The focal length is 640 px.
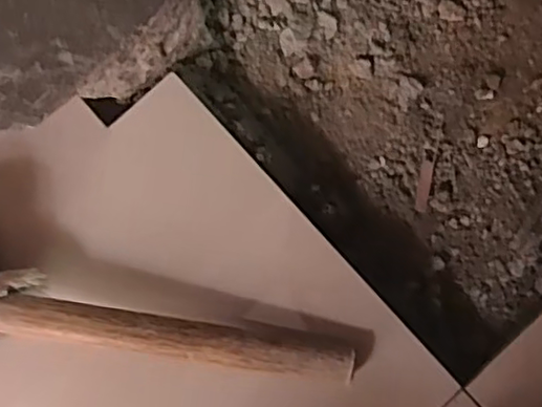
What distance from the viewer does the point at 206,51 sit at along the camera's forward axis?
1.576ft

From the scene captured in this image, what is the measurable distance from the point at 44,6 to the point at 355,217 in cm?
28.2

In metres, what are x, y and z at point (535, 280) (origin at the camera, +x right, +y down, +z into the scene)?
(0.199, 0.058, 0.469)

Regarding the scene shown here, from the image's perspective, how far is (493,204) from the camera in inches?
18.76

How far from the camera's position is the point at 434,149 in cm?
47.4

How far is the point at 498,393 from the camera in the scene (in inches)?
17.36

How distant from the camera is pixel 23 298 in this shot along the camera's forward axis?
442 mm

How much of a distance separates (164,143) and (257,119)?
0.223 feet

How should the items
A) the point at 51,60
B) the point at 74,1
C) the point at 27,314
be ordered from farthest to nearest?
the point at 27,314 > the point at 51,60 > the point at 74,1

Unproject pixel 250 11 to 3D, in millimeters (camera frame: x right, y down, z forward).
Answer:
(-15, -145, 480)

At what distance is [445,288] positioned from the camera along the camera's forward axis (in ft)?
1.575

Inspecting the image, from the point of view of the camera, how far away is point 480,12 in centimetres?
46.6

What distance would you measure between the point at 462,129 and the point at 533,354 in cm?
16.9

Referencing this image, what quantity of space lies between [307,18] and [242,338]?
0.771ft

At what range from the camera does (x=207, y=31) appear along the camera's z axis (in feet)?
1.561

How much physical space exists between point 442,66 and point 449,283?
0.166m

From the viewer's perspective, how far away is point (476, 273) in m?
0.480

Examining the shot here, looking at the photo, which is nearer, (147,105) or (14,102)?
(14,102)

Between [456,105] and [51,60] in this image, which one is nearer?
[51,60]

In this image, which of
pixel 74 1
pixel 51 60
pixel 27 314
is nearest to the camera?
pixel 74 1

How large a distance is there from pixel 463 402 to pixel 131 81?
316 millimetres

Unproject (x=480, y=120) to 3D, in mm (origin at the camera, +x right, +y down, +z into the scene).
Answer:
(158, -63, 467)

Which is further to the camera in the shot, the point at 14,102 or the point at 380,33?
the point at 380,33
